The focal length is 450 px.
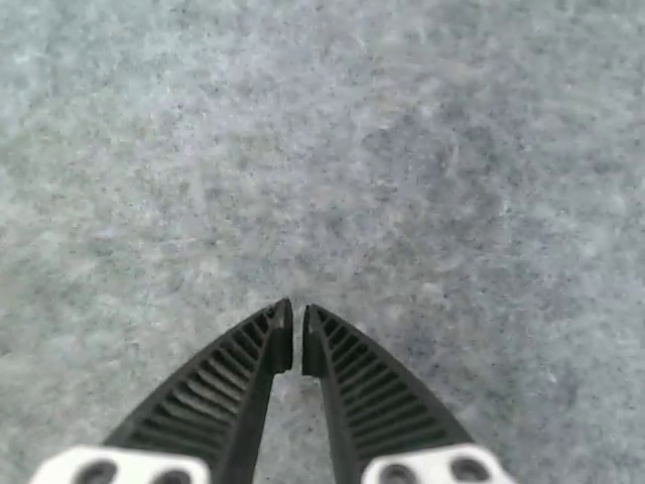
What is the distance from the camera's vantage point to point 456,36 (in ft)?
0.48

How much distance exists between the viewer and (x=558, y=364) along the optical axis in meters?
0.13

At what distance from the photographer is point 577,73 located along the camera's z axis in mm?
145

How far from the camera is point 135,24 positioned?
0.15 meters

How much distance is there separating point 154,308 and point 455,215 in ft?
0.31

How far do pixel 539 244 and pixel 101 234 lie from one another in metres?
0.13

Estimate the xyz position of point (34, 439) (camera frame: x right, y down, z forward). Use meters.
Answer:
(-0.087, 0.057, 0.132)

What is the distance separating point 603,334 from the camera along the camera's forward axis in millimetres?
134

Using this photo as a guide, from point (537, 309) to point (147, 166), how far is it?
0.13 metres

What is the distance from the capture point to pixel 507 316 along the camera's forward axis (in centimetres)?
13.4

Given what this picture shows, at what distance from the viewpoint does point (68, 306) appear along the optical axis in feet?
0.45

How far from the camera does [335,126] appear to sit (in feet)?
0.47

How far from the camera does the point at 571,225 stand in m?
0.14

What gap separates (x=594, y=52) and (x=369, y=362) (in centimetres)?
12.4

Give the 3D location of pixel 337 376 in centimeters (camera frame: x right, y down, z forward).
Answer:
(0.1, 2.9, 9.9)

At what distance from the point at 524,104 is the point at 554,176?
25mm

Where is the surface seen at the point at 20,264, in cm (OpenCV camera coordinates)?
(-9.5, 0.7, 13.9)

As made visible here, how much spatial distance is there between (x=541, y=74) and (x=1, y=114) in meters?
0.17
